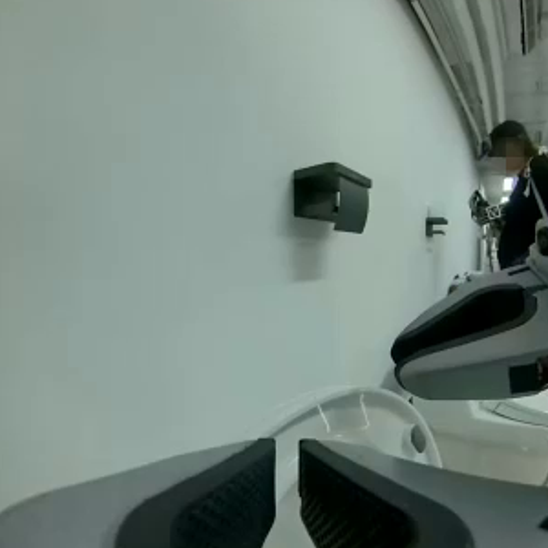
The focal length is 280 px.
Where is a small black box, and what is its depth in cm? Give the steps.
Pixel: (329, 194)
Edges: (326, 222), (334, 164)
Span in the image = √((334 − 326)² + (222 − 164)²) = 59 px
Physical span ≈ 11.5 cm
Distance from the camera = focal length × physical span ÷ span in the image = 280 × 11.5 ÷ 59 = 54.6 cm
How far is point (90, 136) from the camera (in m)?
0.274
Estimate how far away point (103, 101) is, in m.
0.274
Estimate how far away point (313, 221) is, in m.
0.629
